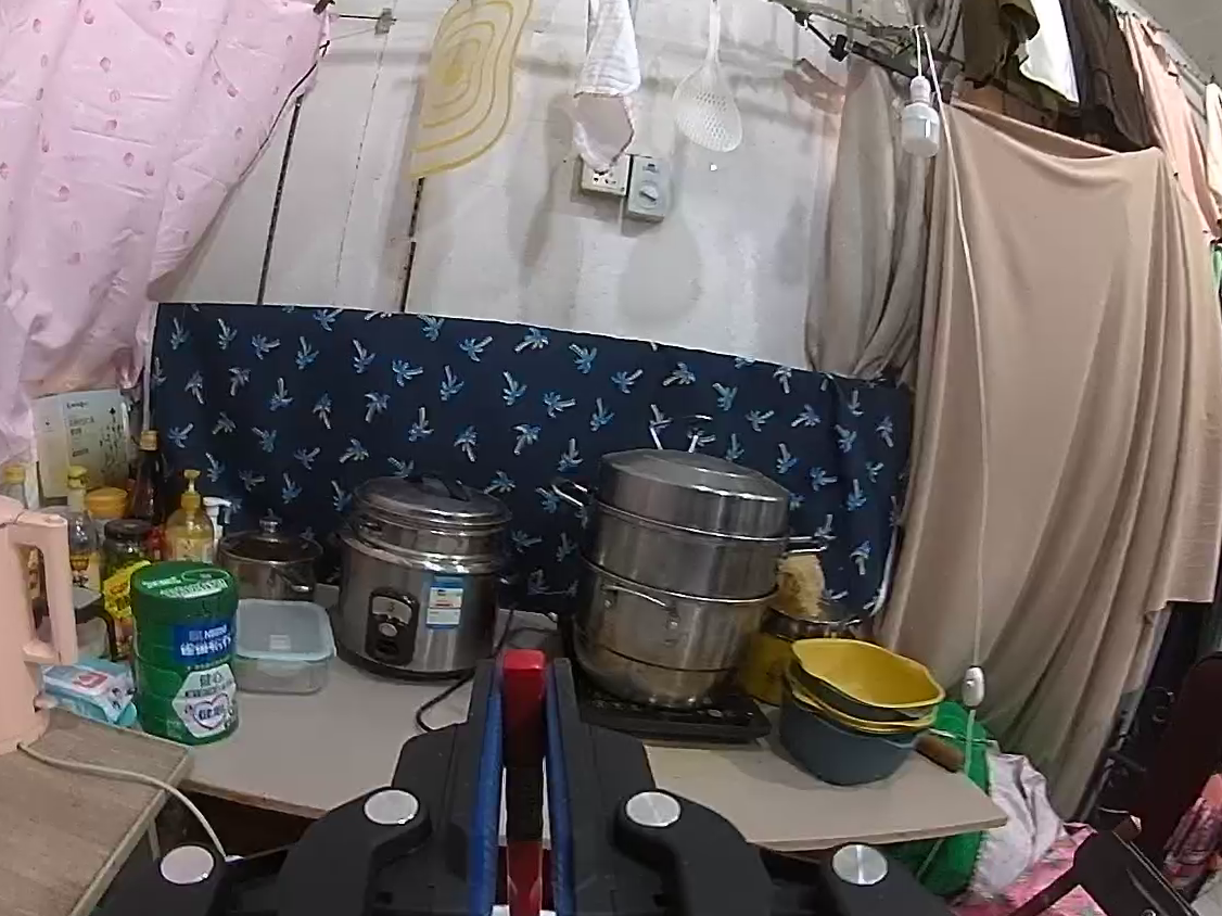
Is the steel steamer pot seen at 686,545 too broad to fit between fingers with a 130 millimeters opening? Answer yes or no.
Answer:
yes
Compared with the blue patterned cloth seen at 289,407, is the steel steamer pot seen at 686,545 on the right or the left in the picture?
Answer:
right
In image coordinates, must the blue patterned cloth seen at 289,407 move up or down to reach the steel steamer pot seen at 686,545?
Answer:
down
